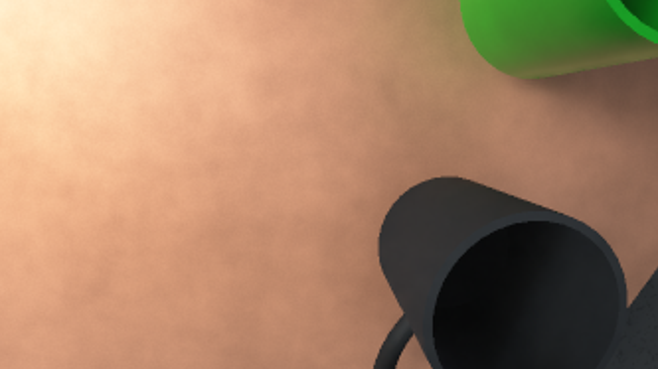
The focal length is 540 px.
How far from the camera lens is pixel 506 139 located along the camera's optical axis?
0.844 feet

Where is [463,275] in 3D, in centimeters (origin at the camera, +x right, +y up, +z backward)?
(6.8, -4.6, -26.0)

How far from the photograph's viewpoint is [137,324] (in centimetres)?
26.1

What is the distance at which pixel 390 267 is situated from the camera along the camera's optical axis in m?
0.22

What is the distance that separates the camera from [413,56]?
0.25m

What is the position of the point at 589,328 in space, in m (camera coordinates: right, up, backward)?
(0.093, -0.051, -0.173)

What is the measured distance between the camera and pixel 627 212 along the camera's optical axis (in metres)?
0.26

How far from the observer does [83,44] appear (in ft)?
0.81

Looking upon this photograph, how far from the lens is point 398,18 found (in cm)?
25.0

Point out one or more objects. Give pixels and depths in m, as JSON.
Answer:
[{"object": "mug", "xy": [500, 296], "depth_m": 0.245}]

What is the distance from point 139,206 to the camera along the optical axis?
25.6 centimetres
